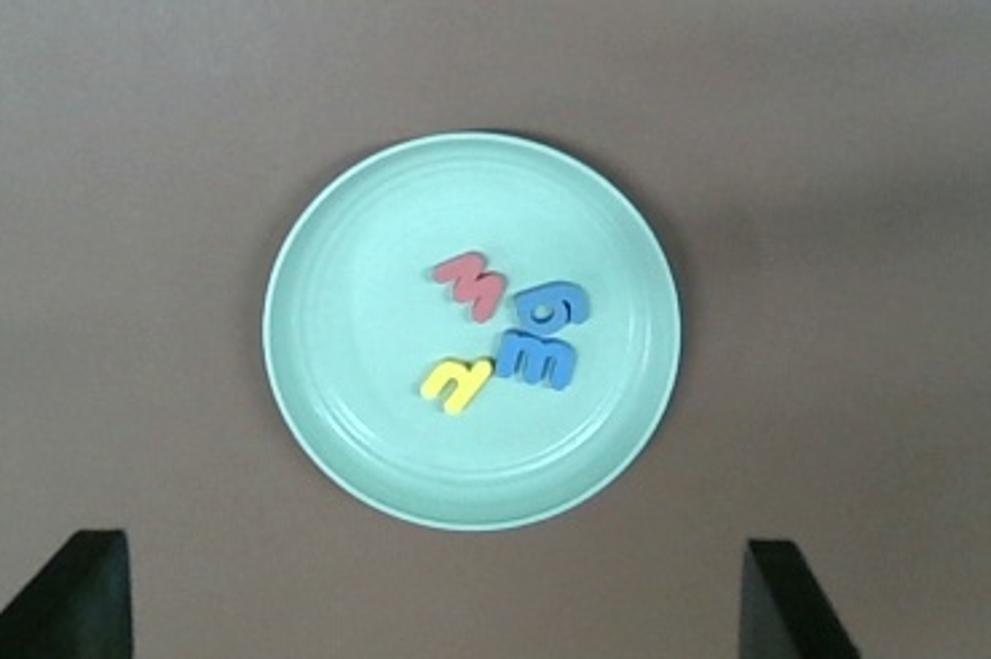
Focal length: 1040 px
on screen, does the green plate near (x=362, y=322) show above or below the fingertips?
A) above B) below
A
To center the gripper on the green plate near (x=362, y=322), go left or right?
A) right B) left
B
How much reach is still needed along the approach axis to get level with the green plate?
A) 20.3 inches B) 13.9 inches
B
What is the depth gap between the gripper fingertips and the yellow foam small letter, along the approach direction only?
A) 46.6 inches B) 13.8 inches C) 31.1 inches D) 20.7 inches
B
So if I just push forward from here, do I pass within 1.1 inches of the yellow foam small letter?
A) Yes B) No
B
